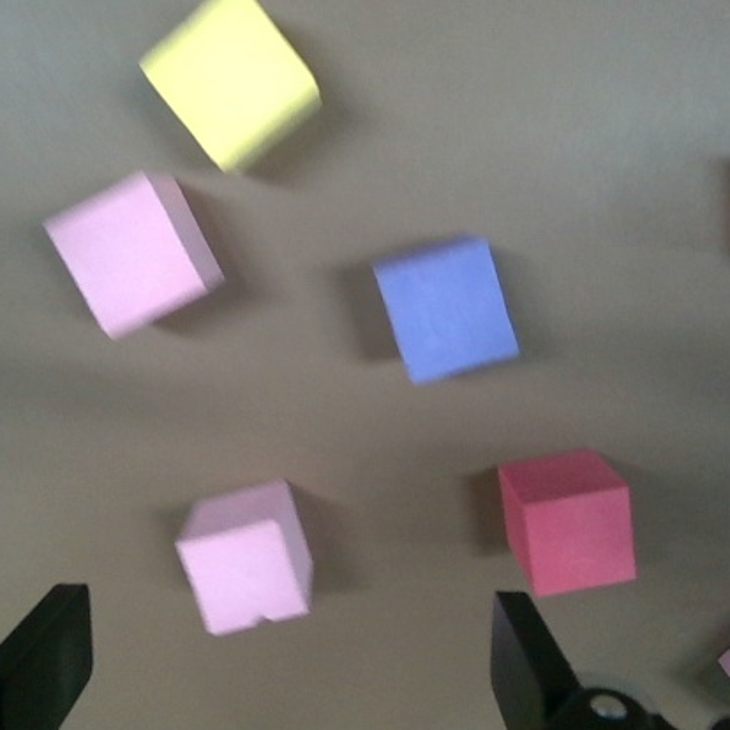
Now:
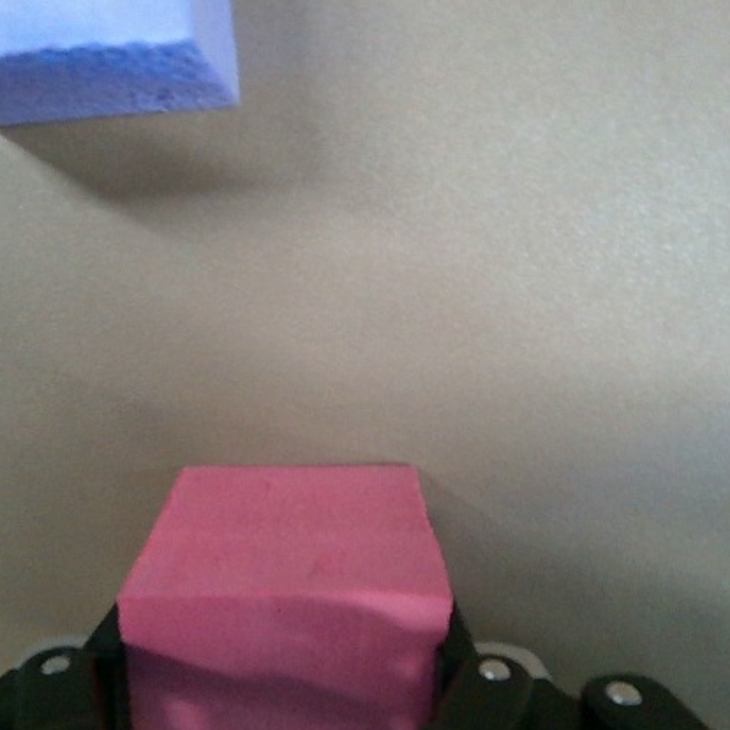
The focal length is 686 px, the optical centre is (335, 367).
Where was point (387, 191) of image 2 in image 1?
[553, 351]
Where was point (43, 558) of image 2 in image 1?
[440, 516]
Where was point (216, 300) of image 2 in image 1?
[495, 404]
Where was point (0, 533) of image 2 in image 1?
[422, 510]
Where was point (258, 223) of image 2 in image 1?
[507, 373]
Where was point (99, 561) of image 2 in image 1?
[462, 513]
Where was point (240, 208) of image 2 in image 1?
[500, 369]
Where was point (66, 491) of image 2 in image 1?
[446, 488]
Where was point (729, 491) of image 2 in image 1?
[710, 432]
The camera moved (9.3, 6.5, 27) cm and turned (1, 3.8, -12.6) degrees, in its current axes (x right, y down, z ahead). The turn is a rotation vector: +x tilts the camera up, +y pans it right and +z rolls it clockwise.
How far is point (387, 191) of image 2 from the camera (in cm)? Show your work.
Match in image 1: (553, 351)
Lens distortion: small
Corrected for the turn = (553, 351) rotated by (-1, -3.8, 12.6) degrees = (501, 405)
Parallax in y = 405 − 191 = 214 px
Pixels from centre = 405 − 367 = 38 px
Depth = (focal length × move down − pixels from centre × move ahead) ÷ parallax = (686 × 6.5 − 38 × 27) ÷ 214 = (4459 − 1026) ÷ 214 = 3433 ÷ 214 = 16.0 cm
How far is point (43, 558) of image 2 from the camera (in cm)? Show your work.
Match in image 1: (440, 516)
Lens distortion: small
Corrected for the turn = (440, 516) rotated by (-1, -3.8, 12.6) degrees = (358, 542)
Parallax in x = 358 − 43 = 315 px
Pixels from centre = 358 − 335 = 23 px
Depth = (focal length × move right − pixels from centre × move ahead) ÷ parallax = (686 × 9.3 − 23 × 27) ÷ 315 = (6379.8 − 621) ÷ 315 = 5758.8 ÷ 315 = 18.3 cm
